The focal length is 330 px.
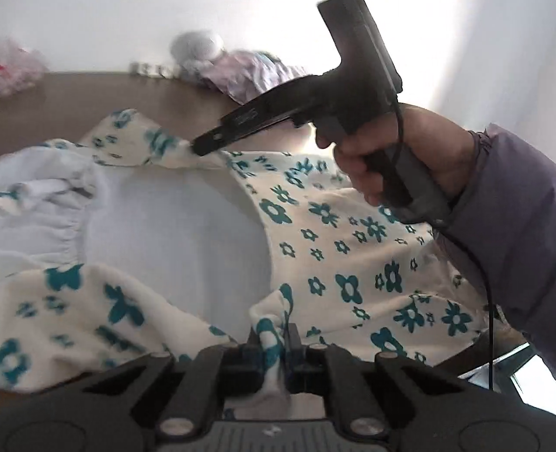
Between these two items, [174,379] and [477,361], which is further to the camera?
[477,361]

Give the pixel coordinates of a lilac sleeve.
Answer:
(534, 245)

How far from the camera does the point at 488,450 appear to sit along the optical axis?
4.6cm

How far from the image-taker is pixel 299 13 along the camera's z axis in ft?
2.398

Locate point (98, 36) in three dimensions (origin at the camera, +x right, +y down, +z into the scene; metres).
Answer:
(-0.428, -0.476, 0.603)

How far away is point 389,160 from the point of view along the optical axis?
0.793 ft

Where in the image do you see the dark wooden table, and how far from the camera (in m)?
(56, 115), 0.446 m

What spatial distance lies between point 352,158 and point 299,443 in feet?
0.744

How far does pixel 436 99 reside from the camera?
3.317 feet

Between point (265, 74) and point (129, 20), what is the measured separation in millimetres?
386

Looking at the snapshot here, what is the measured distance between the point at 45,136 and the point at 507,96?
1570 mm

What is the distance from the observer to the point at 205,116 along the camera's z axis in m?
0.580

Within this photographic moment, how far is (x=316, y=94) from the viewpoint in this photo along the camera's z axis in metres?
0.221

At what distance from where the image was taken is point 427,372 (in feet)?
0.277

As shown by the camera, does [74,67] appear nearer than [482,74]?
Yes

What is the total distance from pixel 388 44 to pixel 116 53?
2.516ft

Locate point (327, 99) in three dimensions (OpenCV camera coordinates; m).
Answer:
(0.036, -0.092, 0.222)

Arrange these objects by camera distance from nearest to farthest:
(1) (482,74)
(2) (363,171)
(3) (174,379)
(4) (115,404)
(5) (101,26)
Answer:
(4) (115,404)
(3) (174,379)
(2) (363,171)
(5) (101,26)
(1) (482,74)

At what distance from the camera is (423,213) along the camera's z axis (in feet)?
0.832
